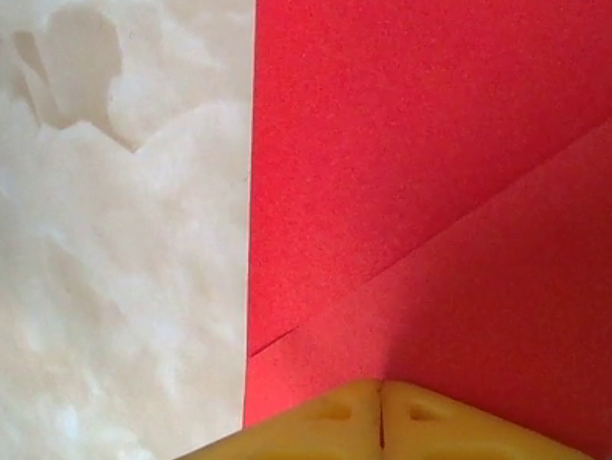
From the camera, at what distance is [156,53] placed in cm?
11.1

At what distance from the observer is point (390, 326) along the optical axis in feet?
0.290

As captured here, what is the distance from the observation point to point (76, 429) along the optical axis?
0.566 ft

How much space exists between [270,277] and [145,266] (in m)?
0.038

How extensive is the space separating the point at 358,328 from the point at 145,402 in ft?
0.237

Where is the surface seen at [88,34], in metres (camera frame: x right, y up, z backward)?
(-0.043, 0.039, -0.123)

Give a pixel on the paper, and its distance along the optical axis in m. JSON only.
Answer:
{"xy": [498, 148], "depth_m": 0.071}

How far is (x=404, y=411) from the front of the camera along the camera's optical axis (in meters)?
0.081

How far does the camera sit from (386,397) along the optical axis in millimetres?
85

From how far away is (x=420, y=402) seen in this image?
8.3 cm

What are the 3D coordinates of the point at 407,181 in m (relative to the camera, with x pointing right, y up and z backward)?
(0.014, 0.007, -0.081)

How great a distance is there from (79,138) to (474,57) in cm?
9.4

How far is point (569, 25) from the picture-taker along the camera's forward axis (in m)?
0.063

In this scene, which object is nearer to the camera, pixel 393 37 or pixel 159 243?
pixel 393 37

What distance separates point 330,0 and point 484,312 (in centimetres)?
4.7

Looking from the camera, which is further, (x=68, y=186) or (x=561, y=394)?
(x=68, y=186)

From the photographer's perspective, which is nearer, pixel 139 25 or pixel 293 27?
pixel 293 27

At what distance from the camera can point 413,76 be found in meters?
0.076
